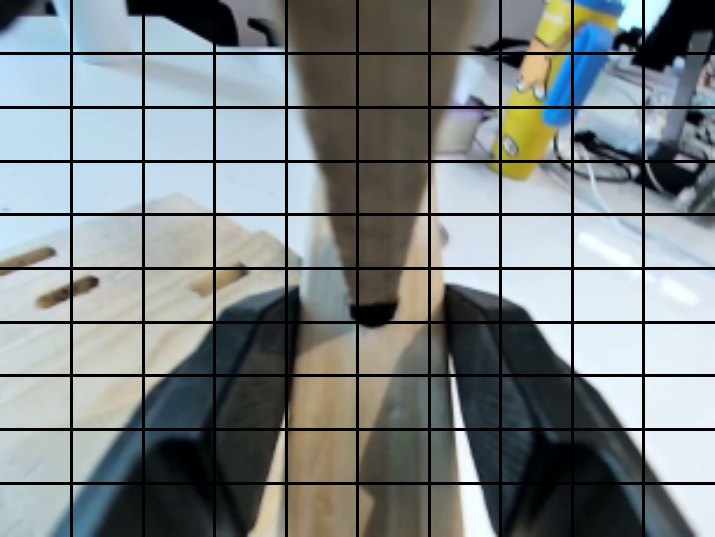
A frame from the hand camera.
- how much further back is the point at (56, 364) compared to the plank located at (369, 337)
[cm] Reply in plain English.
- Approximately 6 cm.
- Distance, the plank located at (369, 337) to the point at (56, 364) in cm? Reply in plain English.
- My estimate is 15 cm.
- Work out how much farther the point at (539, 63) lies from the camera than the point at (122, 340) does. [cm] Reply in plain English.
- Estimated 24 cm.
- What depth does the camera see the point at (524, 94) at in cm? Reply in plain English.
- That's 43 cm.
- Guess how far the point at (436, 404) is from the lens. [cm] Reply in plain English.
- Estimated at 9 cm.
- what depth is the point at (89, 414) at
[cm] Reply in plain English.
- Roughly 14 cm.
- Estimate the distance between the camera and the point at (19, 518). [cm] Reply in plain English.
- Looks like 11 cm.
